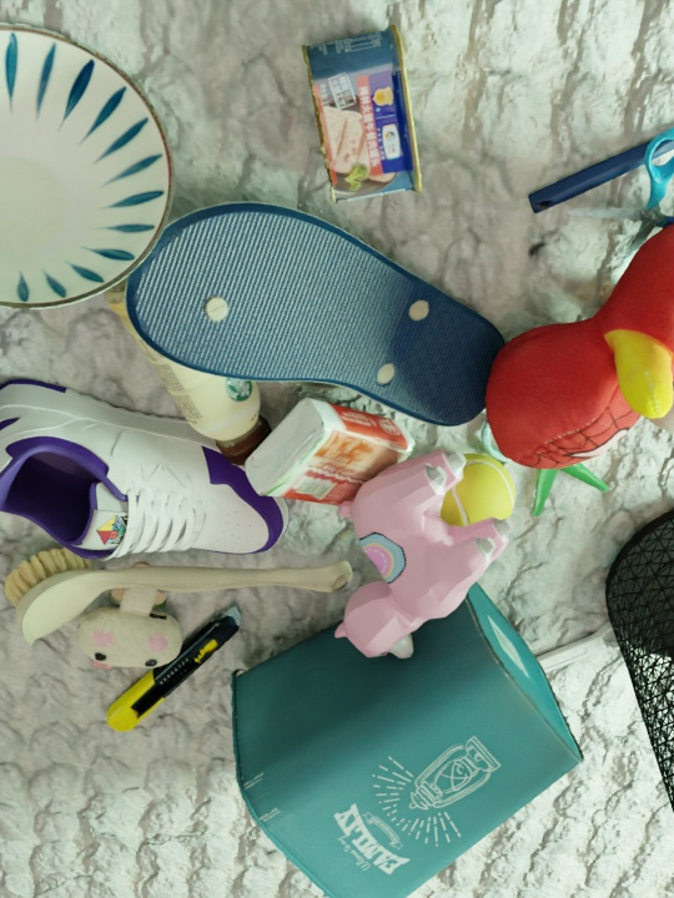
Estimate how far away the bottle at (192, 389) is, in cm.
79.4
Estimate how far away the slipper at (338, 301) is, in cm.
77.5
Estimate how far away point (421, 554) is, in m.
0.80
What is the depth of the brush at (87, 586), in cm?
89.1
